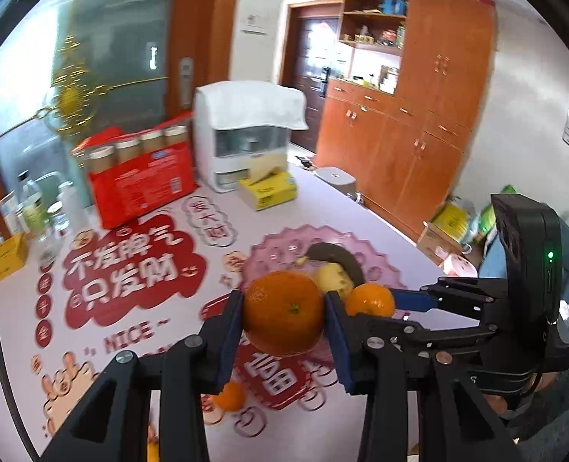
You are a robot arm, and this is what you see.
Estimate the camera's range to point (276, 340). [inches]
3.9 inches
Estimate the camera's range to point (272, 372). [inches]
11.6 inches
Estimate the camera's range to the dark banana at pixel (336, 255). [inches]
16.6 inches
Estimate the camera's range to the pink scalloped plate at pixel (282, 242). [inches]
17.0 inches
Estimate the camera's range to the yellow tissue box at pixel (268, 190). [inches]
23.0 inches
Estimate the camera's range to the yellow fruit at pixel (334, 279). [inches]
14.5 inches
